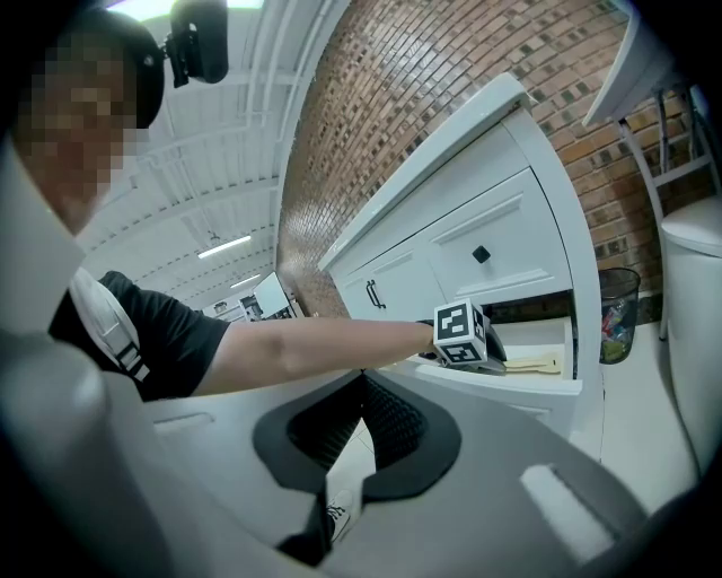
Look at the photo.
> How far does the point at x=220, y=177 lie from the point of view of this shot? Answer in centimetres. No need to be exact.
189cm
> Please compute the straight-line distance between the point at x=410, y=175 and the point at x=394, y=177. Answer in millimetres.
46mm
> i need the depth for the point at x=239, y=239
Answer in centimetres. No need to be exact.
334cm
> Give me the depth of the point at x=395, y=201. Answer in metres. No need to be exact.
0.41m
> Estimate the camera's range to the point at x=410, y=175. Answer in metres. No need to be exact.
0.33m
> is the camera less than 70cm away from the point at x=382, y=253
yes
